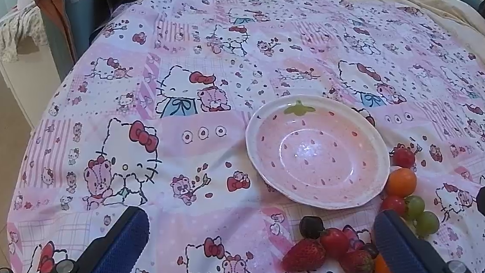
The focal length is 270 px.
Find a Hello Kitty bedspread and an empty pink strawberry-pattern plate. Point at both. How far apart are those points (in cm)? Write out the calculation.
Hello Kitty bedspread: pixel (216, 99), depth ≈ 38.0 cm
Empty pink strawberry-pattern plate: pixel (319, 155), depth ≈ 36.1 cm
Offset in the image plane ≈ 16.7 cm
Depth offset = 38.0 - 36.1 = 1.9 cm
Total distance = sqrt(offset in the image plane^2 + depth offset^2) = sqrt(16.7^2 + 1.9^2) = 16.8 cm
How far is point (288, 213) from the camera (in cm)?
28.4
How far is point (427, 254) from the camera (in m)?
0.069
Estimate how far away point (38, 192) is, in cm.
23.4
